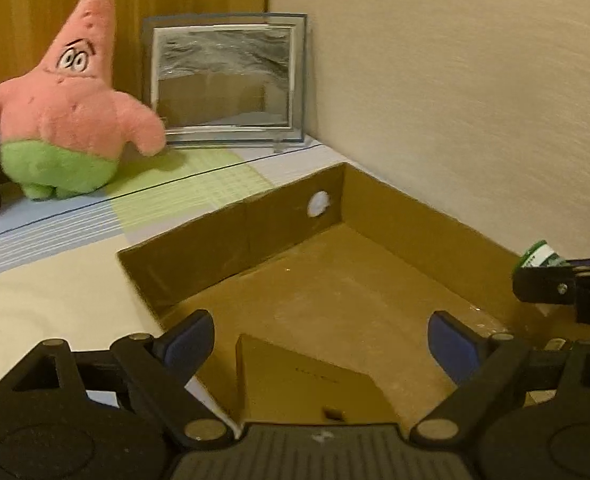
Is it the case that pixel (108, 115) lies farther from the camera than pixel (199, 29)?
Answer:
nope
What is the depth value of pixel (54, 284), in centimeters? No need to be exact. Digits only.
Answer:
30
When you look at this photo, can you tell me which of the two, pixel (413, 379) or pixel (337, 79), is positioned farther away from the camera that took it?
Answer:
pixel (337, 79)
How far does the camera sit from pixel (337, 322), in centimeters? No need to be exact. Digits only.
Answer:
28
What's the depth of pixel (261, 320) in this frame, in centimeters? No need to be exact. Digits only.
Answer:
28
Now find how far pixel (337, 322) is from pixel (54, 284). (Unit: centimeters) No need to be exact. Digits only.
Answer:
24
